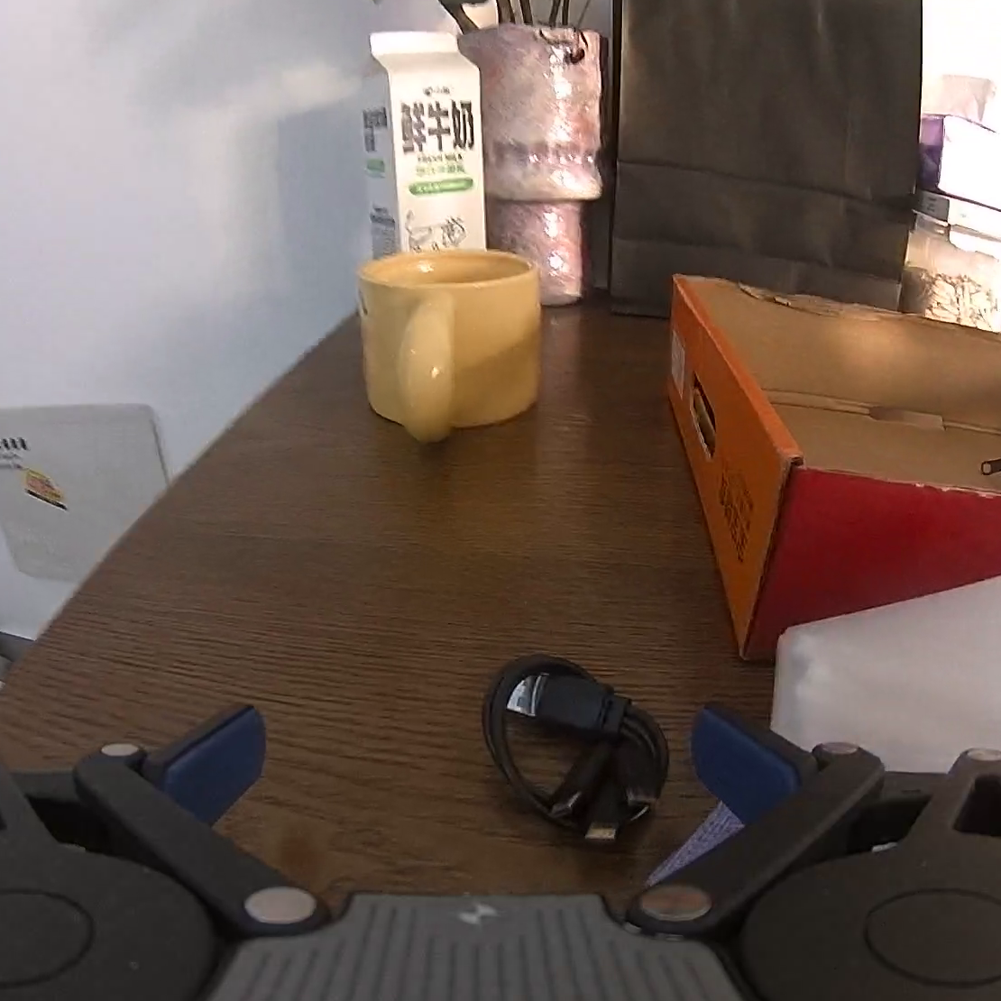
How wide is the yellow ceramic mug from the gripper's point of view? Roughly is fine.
The yellow ceramic mug: about 91 mm.
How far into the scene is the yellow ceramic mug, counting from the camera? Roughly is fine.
Looks like 287 mm.
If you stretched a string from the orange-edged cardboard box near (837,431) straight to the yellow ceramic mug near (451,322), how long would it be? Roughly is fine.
~224 mm
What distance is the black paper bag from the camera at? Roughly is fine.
417 mm or so.
